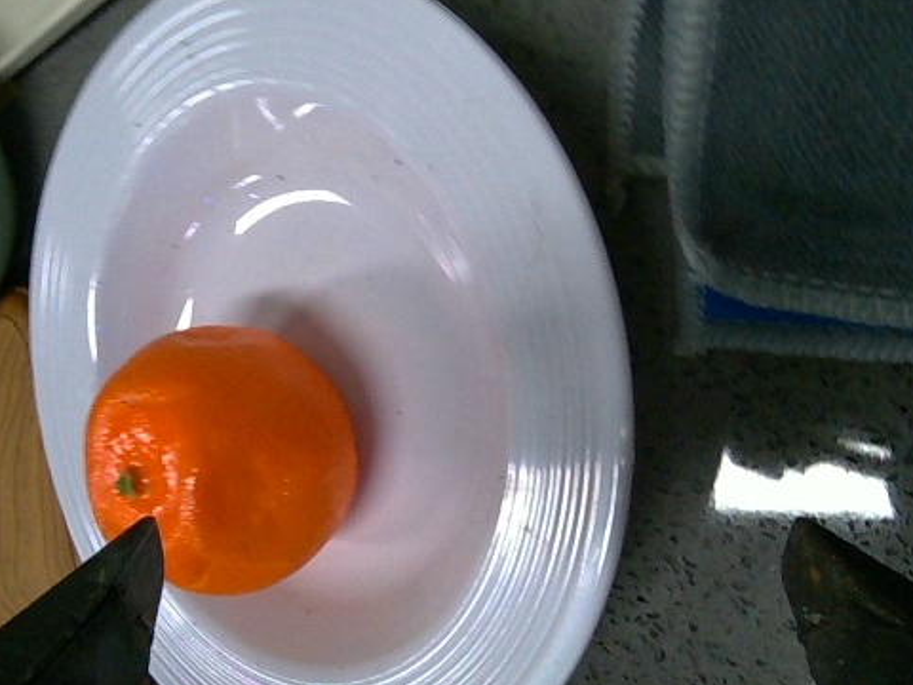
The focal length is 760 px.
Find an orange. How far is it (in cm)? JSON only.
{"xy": [217, 434], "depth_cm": 18.1}
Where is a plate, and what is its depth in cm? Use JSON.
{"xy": [299, 156], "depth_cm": 21.5}
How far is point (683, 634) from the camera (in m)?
0.173
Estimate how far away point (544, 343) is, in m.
0.153
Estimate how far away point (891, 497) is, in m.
0.146
